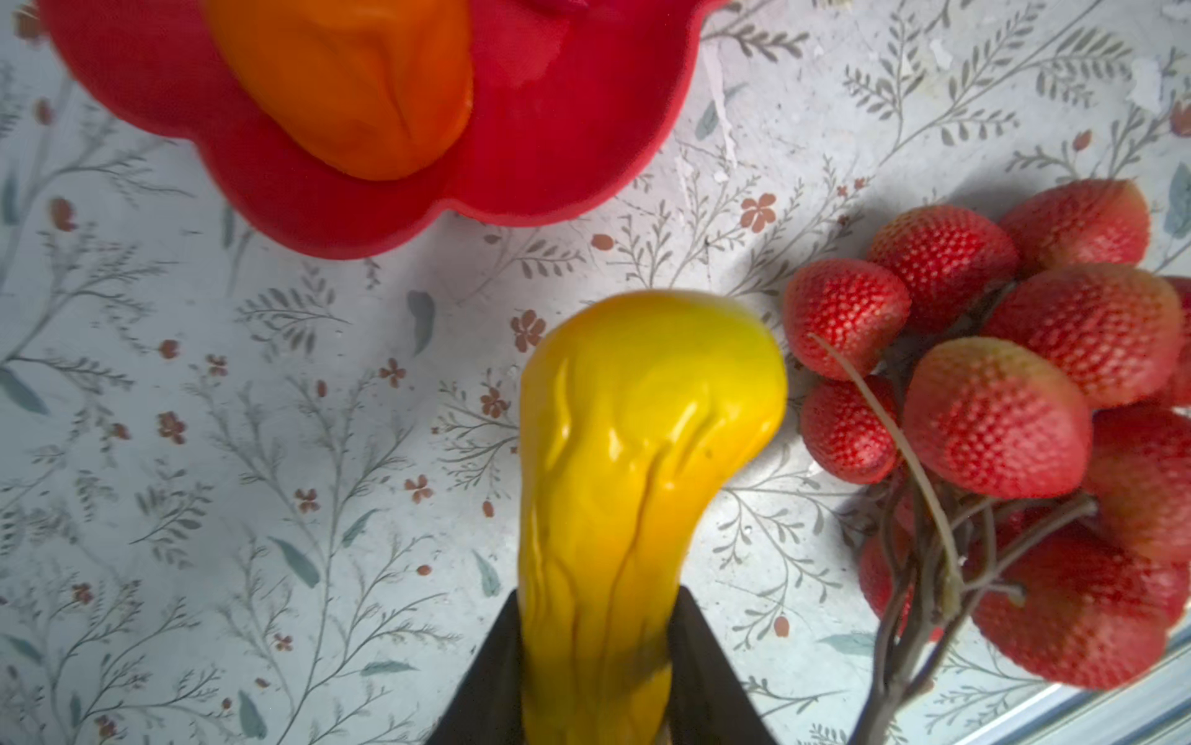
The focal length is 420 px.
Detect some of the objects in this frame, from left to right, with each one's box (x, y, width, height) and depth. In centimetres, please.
- red plastic bowl: [40, 0, 686, 259]; 15.2 cm
- red lychee bunch: [783, 180, 408, 509]; 9.3 cm

